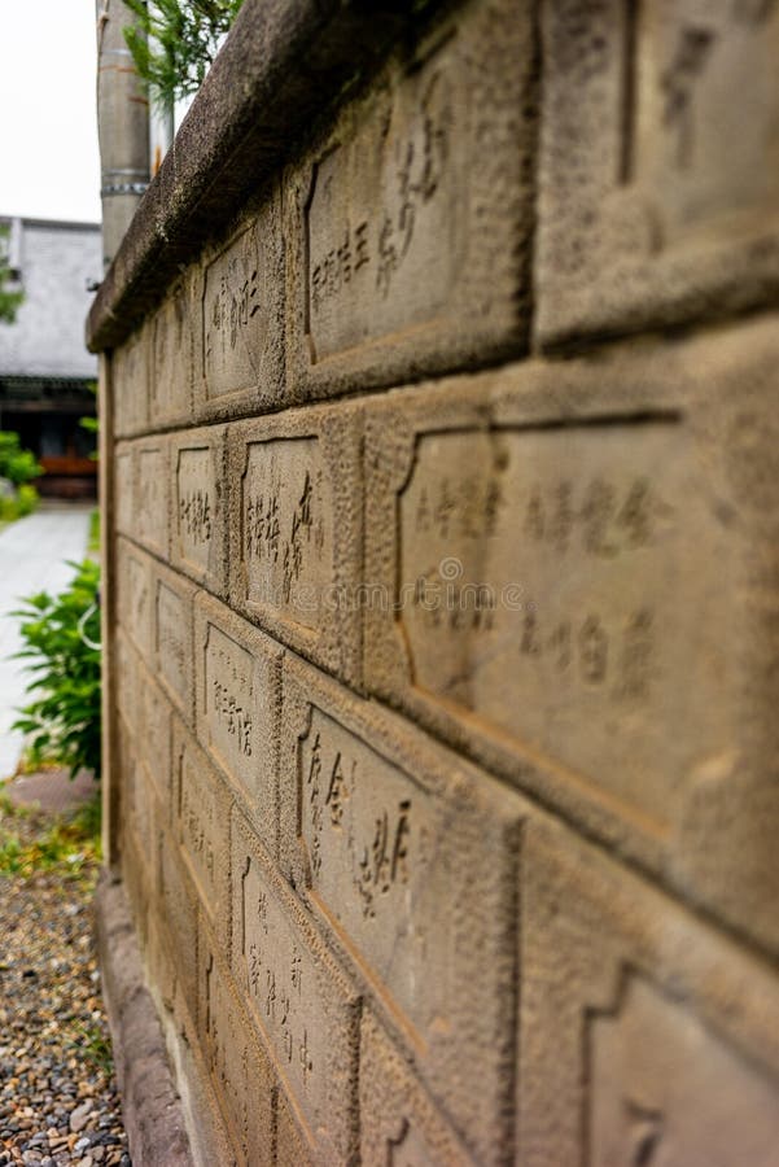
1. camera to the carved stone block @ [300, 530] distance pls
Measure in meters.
1.816 meters
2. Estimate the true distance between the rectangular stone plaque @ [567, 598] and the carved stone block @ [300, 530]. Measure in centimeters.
64.5 centimeters
